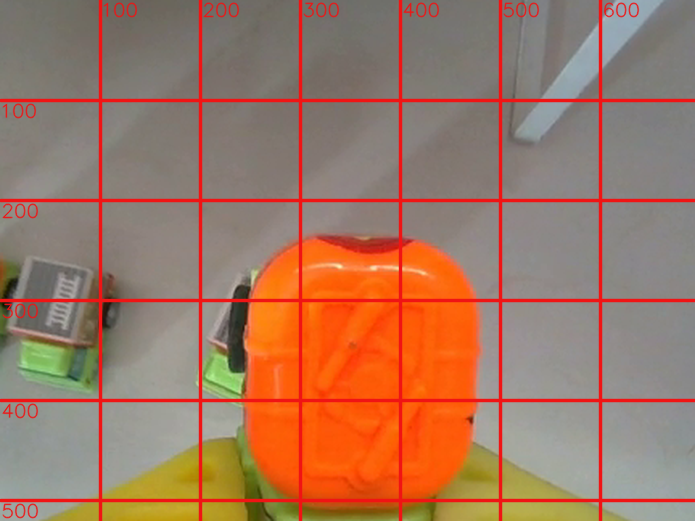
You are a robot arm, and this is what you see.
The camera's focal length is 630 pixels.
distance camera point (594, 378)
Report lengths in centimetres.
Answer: Around 27.1 cm.
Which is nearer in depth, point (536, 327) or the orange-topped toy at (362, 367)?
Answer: The orange-topped toy at (362, 367).
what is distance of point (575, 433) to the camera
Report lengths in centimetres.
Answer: Around 26.7 cm.
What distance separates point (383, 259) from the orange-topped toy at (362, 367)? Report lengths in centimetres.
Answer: Around 1.1 cm.
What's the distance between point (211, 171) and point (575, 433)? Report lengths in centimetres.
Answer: Around 19.3 cm.
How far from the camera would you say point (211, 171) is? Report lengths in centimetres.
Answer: Around 28.1 cm.
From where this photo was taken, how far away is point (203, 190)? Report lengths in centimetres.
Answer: Around 28.0 cm.
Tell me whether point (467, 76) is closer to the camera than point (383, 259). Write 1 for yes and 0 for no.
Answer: 0
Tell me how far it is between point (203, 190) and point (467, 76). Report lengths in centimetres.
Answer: Around 13.2 cm.
